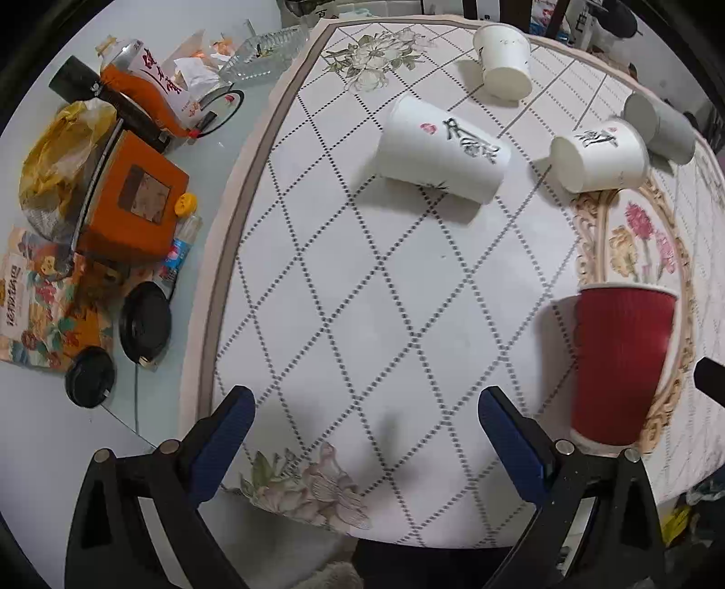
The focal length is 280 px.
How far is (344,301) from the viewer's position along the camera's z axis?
206 mm

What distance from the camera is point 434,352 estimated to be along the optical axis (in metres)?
0.190

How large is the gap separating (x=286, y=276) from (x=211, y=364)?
0.106m

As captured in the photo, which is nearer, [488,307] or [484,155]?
[484,155]

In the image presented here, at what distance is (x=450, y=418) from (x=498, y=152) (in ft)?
0.616

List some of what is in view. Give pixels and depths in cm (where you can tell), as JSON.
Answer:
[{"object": "glass ashtray", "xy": [263, 50]}, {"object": "grey cup", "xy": [662, 125]}, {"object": "red ribbed paper cup", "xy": [621, 363]}, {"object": "orange box", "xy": [132, 209]}, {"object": "round table", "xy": [213, 317], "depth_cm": 22.5}]

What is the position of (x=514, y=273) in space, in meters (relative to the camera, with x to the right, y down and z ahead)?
(0.113, -0.025, 0.188)

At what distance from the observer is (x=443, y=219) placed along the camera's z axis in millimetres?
203

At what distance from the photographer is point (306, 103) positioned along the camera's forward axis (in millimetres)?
247

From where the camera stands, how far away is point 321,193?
22.3 cm

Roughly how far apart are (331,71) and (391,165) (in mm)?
218

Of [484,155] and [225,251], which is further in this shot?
[225,251]

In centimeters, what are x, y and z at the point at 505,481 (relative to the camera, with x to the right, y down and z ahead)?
(11.0, 13.5, 16.5)

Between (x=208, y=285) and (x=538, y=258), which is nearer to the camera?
(x=538, y=258)

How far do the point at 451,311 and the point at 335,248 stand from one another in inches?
3.93

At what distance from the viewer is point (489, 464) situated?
170 millimetres

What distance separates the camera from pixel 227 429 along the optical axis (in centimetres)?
8.4

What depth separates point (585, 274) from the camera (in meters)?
0.176
